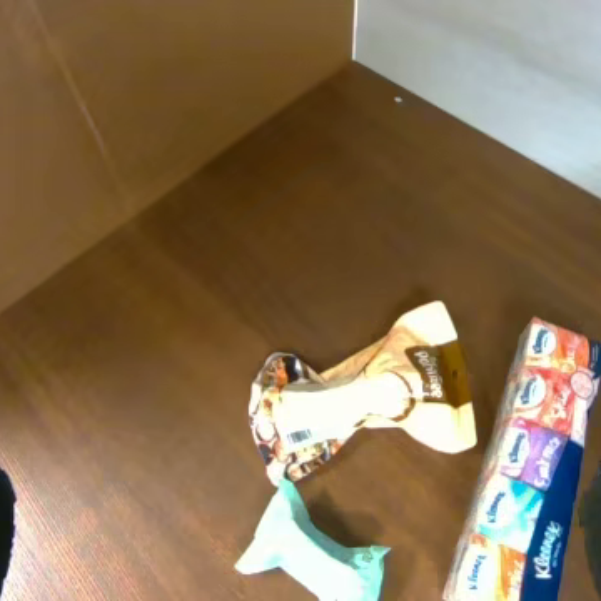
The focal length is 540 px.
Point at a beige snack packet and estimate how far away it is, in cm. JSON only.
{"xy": [396, 386], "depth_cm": 51.8}
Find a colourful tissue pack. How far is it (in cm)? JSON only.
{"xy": [515, 535], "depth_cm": 43.2}
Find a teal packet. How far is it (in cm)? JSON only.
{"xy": [338, 570], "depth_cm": 43.1}
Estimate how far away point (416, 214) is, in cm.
67.3
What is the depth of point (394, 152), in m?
0.73
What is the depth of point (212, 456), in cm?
52.8
